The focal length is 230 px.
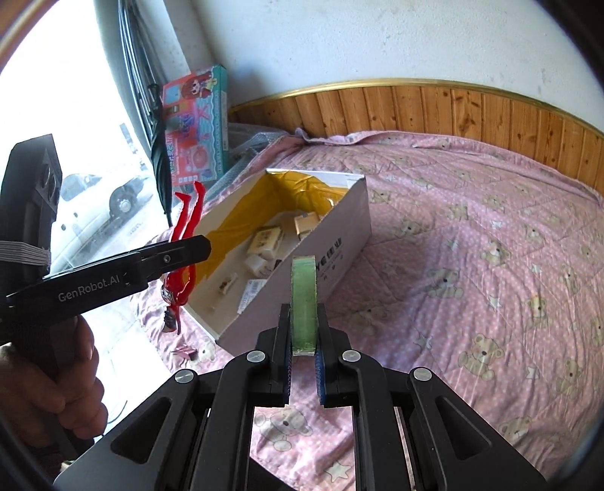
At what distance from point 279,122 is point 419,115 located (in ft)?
1.83

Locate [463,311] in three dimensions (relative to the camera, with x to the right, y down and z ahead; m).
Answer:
(0.225, 0.084, 0.254)

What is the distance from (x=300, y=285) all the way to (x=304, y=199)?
379 millimetres

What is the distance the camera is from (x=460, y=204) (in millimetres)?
393

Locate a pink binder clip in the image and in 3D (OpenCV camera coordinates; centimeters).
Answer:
(185, 353), at (-18.9, 17.0, 32.6)

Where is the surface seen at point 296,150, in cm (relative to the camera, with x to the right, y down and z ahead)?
(-0.9, -36.1, 79.1)

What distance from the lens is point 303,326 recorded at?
92mm

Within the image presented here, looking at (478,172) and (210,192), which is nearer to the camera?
(478,172)

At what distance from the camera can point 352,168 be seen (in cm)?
59.4

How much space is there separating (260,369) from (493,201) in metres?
0.56

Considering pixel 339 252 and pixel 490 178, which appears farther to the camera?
pixel 490 178

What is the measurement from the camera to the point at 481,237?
32.0 cm

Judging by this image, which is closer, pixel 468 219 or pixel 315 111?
pixel 468 219

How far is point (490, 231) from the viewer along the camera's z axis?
1.073 feet

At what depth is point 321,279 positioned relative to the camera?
1.003 feet

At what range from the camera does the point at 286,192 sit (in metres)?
0.47

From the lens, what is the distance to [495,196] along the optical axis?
1.252ft

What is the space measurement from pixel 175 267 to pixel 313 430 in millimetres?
224
